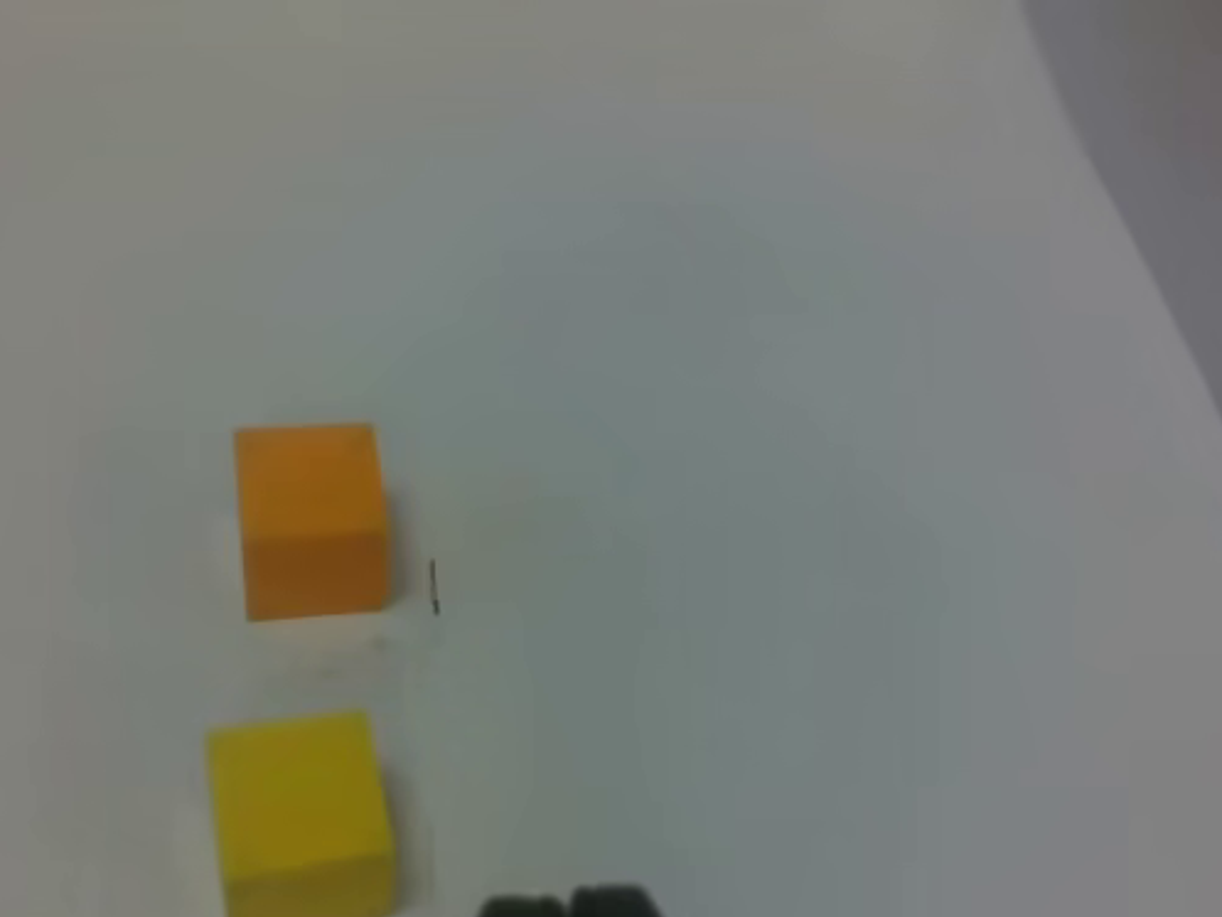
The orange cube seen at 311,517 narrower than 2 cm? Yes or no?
no
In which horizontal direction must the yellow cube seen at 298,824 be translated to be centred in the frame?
right
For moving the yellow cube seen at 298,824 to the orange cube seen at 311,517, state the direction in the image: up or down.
up
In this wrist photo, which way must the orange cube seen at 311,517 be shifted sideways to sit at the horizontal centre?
right
